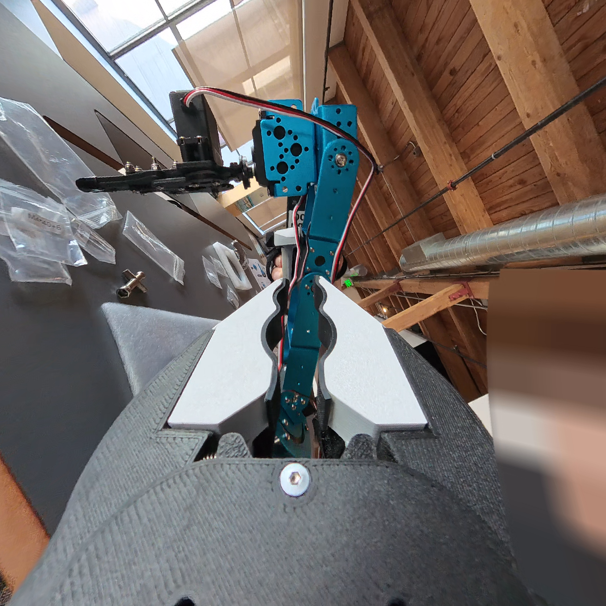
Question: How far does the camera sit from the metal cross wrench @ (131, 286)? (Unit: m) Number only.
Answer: 0.238

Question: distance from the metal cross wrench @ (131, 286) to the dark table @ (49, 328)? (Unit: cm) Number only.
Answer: 8.6

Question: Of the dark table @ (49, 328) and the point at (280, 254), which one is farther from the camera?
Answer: point at (280, 254)

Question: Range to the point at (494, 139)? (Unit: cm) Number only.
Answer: 247.3

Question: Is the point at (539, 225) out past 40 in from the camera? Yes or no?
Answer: yes

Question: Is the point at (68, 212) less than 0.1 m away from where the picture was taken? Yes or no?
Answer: no

